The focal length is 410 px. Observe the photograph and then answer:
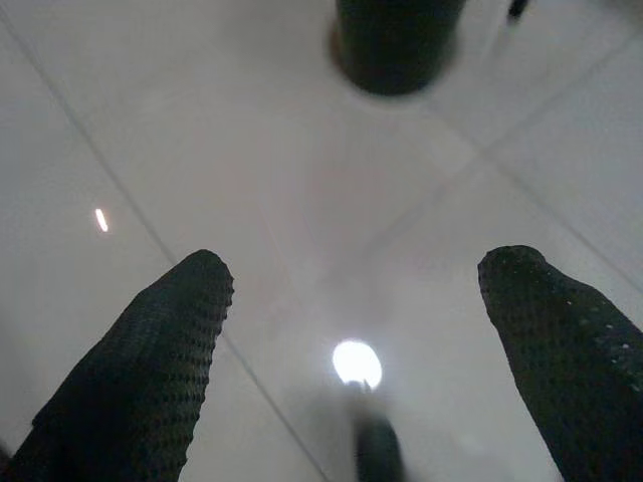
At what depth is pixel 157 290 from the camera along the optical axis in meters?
0.079

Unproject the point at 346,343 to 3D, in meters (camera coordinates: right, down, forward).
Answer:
(0.035, 0.157, 0.626)

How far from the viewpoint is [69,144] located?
0.810 meters

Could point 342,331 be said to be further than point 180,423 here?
Yes

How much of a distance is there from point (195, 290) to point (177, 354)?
0.014m

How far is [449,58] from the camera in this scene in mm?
835

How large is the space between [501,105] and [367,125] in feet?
0.894

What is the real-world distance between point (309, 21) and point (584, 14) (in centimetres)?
57.6

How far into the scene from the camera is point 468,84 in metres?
0.827

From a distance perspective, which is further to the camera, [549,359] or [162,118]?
[162,118]

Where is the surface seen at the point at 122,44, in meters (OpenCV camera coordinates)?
(-0.443, -0.434, 0.888)

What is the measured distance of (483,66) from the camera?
2.739ft

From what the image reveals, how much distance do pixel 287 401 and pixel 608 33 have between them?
95.8 centimetres

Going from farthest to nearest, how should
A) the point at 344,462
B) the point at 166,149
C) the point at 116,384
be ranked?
the point at 166,149 > the point at 344,462 > the point at 116,384

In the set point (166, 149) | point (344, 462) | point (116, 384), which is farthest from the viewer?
point (166, 149)

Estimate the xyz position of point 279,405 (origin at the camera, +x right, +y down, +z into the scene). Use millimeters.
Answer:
(-65, 245, 608)

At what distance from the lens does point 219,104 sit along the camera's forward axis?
31.77 inches

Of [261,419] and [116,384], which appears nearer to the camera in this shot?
[116,384]

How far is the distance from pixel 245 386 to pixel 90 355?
59.9 cm

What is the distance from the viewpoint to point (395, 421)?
0.582 meters

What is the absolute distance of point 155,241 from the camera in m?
0.717

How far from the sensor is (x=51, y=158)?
2.643 ft

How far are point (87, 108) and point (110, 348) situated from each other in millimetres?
940
